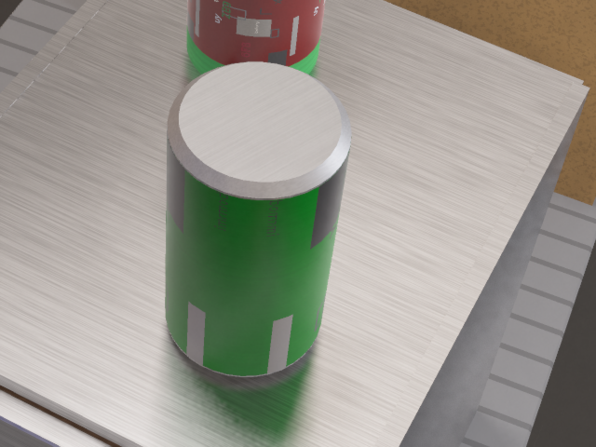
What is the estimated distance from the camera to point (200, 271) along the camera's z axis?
1.693ft

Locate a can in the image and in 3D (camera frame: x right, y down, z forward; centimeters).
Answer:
(251, 214), at (-1.6, -0.3, 48.1)

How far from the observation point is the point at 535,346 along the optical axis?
96.9cm

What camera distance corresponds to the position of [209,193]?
0.479m

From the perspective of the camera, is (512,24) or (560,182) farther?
(560,182)

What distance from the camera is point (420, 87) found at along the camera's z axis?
2.231 ft

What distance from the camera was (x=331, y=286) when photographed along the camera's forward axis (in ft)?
1.968

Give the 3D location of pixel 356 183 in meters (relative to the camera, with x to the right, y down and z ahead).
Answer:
(0.027, -0.018, 0.638)

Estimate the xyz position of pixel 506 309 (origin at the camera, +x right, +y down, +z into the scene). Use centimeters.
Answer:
(11.9, 4.9, 79.0)

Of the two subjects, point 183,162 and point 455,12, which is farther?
point 455,12

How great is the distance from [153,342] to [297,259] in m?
0.096

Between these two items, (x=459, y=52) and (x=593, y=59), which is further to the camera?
(x=593, y=59)

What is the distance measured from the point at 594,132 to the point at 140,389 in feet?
1.766

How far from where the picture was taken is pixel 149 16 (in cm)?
69.6

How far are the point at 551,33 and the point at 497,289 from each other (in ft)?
1.072

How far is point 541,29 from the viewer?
3.124 ft

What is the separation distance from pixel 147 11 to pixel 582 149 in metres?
0.431

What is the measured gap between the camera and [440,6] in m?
0.973
